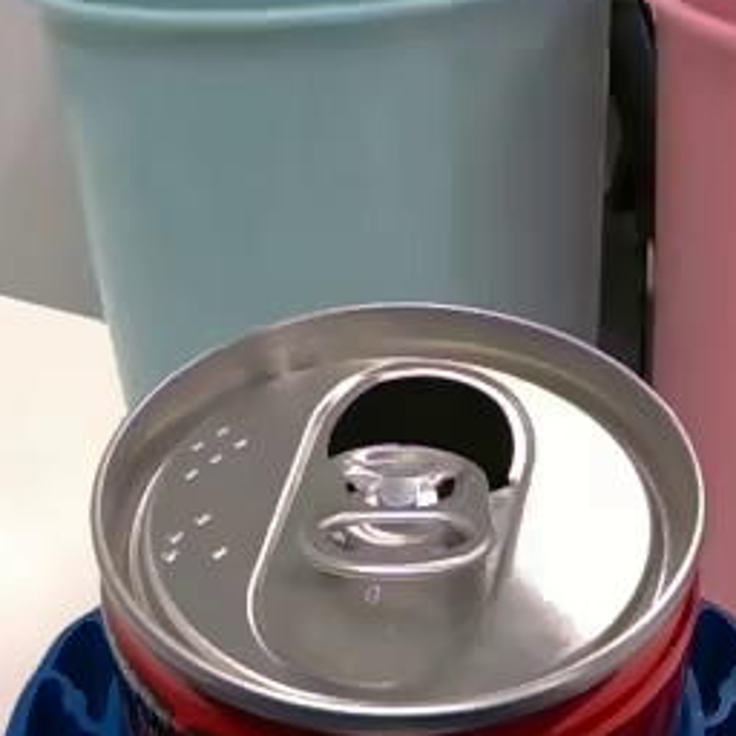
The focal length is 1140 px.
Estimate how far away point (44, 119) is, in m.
1.73
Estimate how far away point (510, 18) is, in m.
0.26
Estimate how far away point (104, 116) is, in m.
0.27
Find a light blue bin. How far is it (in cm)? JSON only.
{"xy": [234, 122], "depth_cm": 25.6}
